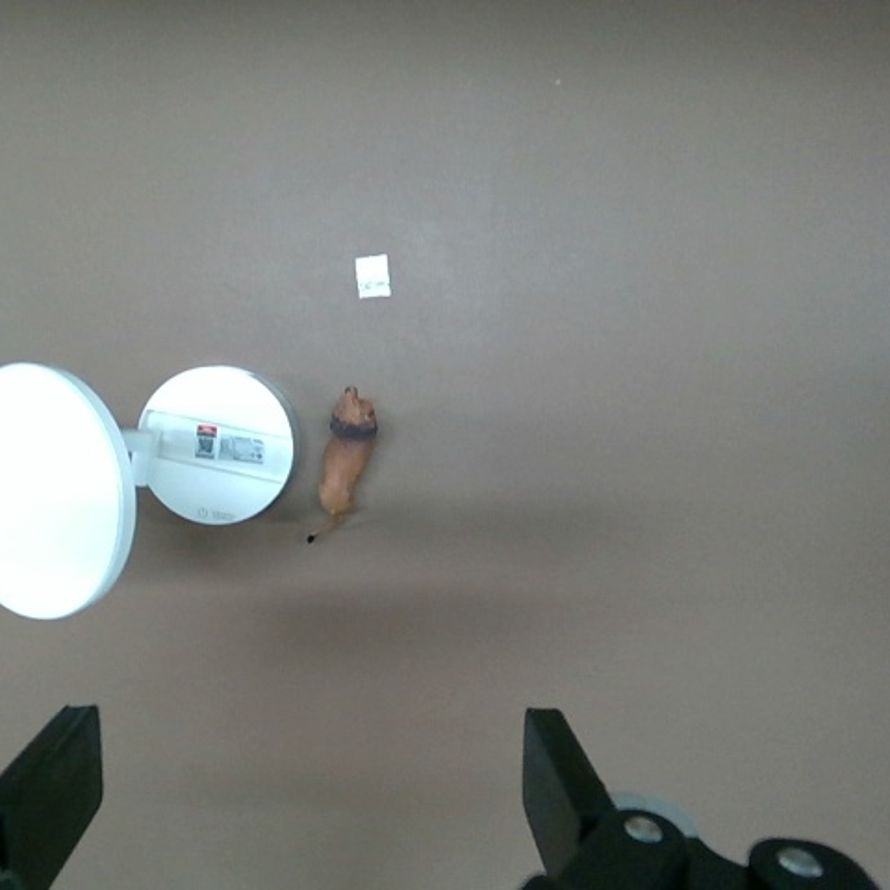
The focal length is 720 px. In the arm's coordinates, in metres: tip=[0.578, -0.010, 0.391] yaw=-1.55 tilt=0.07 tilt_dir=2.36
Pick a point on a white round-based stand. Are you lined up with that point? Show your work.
White round-based stand: pixel (43, 471)
Spot straight below the gripper: (374, 460)
Offset right in the image ≈ -0.141 m
Offset up in the image ≈ 0.034 m
Image right, in the arm's axes = (cos(yaw), sin(yaw)) = (cos(-1.55), sin(-1.55)) = (0.021, -1.000)
Image up, in the arm's axes = (-sin(yaw), cos(yaw)) = (1.000, 0.021)
Move = offset right · image right + offset up · image up = -0.141 · (0.021, -1.000) + 0.034 · (1.000, 0.021) = (0.031, 0.142) m
Goal = tip + move = (0.578, -0.010) + (0.031, 0.142) = (0.609, 0.132) m
Distance to move = √(0.031² + 0.142²) = 0.145 m
Lined up (within 0.02 m)? 0.145 ≥ 0.02, so no
